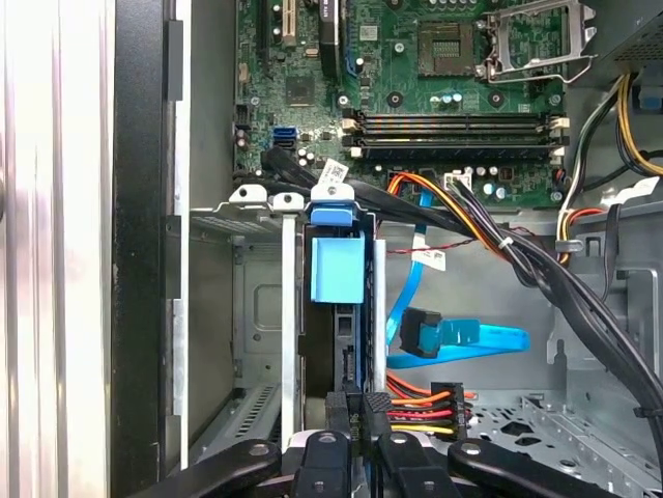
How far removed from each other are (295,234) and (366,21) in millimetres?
222

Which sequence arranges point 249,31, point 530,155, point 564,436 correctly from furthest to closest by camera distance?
point 249,31 > point 530,155 > point 564,436

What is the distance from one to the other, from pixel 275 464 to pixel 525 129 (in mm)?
286

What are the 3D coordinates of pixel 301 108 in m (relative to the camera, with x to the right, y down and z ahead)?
(-0.020, -0.109, 0.308)

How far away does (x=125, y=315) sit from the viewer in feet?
0.495

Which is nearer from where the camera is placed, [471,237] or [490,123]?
[471,237]

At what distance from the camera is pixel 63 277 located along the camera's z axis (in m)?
0.333

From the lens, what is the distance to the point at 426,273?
324 millimetres

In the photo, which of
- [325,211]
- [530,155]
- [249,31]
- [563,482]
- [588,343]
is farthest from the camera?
[249,31]

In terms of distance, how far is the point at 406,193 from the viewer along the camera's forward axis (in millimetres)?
282

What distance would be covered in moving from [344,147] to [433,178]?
7.4 centimetres

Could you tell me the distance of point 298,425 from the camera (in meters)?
0.171

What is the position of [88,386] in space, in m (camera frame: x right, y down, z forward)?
(-0.195, 0.108, 0.331)

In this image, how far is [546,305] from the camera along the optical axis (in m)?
0.318

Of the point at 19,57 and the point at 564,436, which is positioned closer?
the point at 564,436

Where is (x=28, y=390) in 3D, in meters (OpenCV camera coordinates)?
(-0.246, 0.112, 0.332)

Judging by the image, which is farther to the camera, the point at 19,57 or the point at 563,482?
the point at 19,57

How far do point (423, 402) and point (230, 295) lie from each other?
0.597ft

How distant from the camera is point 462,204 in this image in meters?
0.261

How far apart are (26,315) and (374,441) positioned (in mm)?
338

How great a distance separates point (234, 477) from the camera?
0.093 meters

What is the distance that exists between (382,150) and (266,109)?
96 mm

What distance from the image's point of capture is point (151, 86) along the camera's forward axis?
0.500 feet
